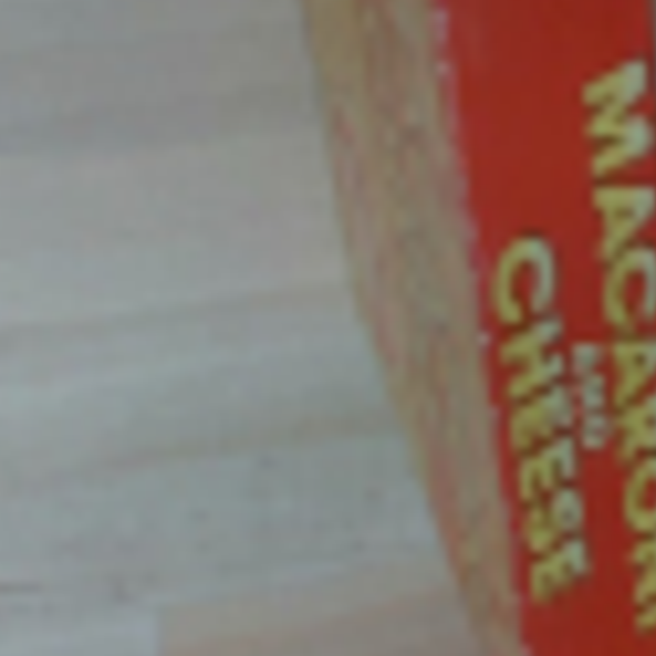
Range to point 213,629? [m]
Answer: 0.401
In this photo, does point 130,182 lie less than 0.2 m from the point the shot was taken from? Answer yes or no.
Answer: No
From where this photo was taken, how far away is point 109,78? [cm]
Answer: 34.1
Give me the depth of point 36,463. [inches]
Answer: 14.6
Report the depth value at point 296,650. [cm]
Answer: 41.0
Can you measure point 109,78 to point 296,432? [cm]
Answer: 9.8
